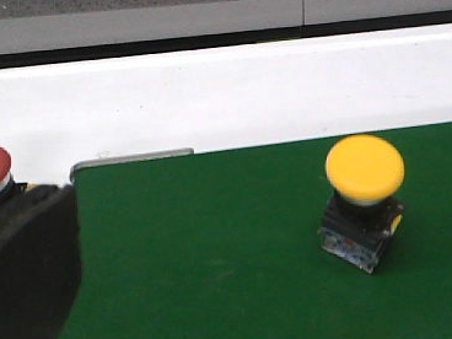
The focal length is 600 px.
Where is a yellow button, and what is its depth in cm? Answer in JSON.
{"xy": [365, 167], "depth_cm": 29.4}
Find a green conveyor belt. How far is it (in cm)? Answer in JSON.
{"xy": [211, 288], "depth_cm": 32.8}
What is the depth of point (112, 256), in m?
0.34
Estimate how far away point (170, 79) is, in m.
0.54
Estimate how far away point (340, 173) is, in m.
0.29
